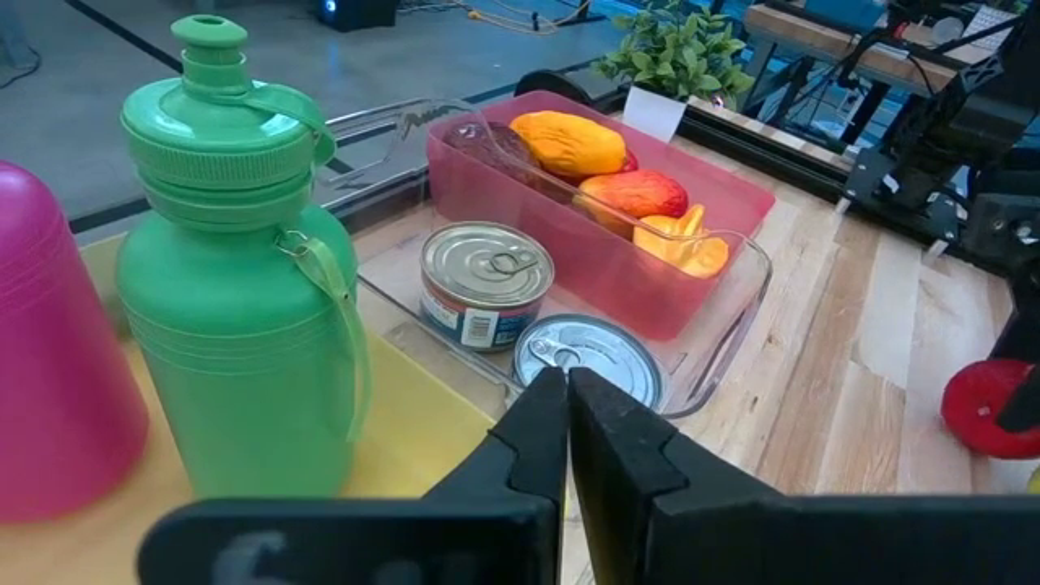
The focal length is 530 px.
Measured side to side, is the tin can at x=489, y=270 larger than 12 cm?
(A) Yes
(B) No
B

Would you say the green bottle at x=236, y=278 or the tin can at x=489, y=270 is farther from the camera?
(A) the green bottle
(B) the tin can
B

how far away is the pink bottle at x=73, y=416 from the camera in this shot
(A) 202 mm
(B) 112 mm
A

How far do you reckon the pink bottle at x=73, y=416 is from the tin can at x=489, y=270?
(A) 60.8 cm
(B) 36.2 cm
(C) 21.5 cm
C

